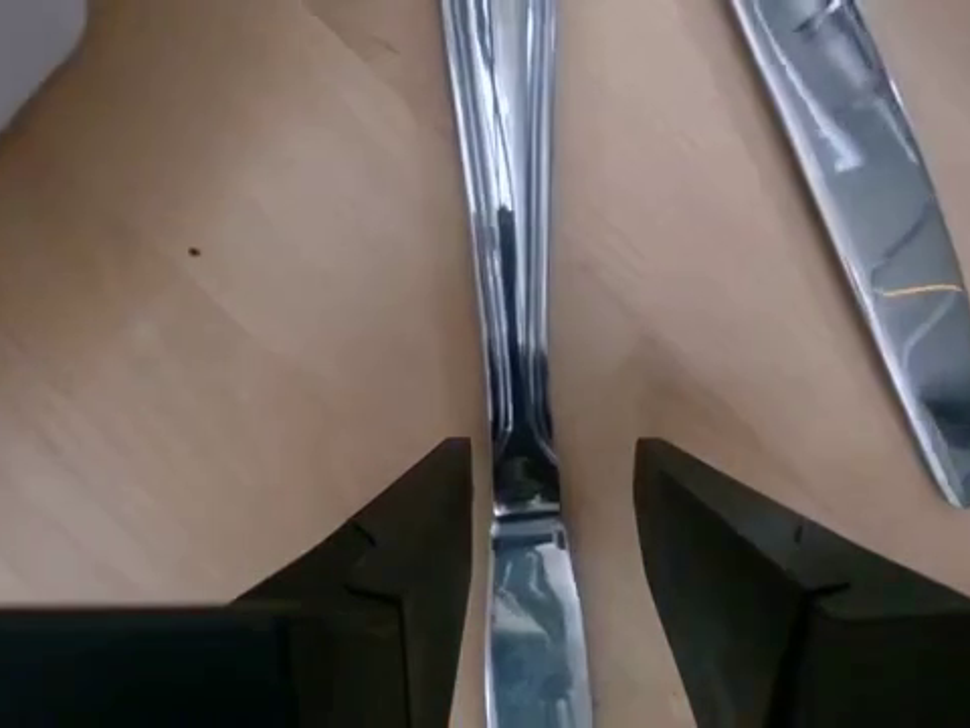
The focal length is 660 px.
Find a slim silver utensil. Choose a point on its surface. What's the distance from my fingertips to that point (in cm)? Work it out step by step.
Where the fingertips would meet: at (559, 474), depth ≈ 10.9 cm
Slim silver utensil: at (821, 67), depth ≈ 11.2 cm
Forward = object depth − fingertip depth = 11.2 − 10.9 = 0.3 cm
Right of the fingertips ≈ 4.6 cm
Down from the fingertips ≈ -6.9 cm
Total distance = √(forward² + right² + down²) = √(0.3² + 4.6² + (-6.9)²) = 8.3 cm
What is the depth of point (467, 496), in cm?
9.1
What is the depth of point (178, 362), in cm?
11.3
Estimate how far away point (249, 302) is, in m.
0.113
